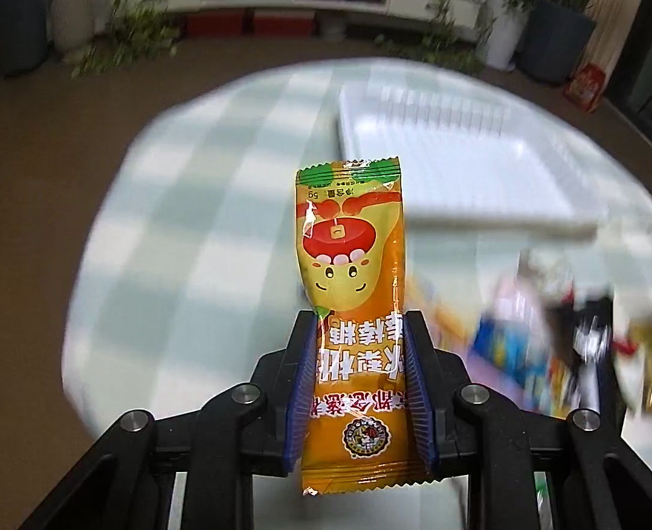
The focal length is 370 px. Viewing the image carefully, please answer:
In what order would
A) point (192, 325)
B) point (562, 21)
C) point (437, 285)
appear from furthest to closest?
point (562, 21)
point (437, 285)
point (192, 325)

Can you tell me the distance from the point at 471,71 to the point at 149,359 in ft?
6.733

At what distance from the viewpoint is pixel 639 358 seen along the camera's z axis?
22.2cm

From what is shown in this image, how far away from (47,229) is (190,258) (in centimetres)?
96.0

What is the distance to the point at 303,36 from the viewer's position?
69.50 inches

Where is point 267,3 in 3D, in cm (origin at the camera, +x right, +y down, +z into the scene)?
(-33.1, -131.3, 154.6)

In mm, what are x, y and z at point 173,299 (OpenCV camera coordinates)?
(-100, 24, 230)

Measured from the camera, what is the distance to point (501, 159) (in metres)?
0.375

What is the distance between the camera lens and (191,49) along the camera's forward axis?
159.4 centimetres

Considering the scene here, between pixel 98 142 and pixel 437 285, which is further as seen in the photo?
pixel 98 142

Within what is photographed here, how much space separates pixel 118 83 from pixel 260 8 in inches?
33.03

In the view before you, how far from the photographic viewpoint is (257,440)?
7.1cm

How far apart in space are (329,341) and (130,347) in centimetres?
15.3

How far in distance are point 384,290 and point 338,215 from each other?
0.033 metres

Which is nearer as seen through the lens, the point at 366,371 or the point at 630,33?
the point at 366,371

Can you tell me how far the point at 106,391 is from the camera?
0.607ft

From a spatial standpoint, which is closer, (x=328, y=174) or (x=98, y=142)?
(x=328, y=174)

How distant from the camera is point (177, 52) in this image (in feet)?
5.133

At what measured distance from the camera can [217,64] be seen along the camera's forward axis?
1492 millimetres

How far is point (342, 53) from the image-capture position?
166.4 centimetres

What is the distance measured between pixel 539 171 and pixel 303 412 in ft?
1.327

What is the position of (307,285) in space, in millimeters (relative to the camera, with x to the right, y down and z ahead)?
(-6, 7, 126)

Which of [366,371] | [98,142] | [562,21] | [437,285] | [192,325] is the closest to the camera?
[366,371]
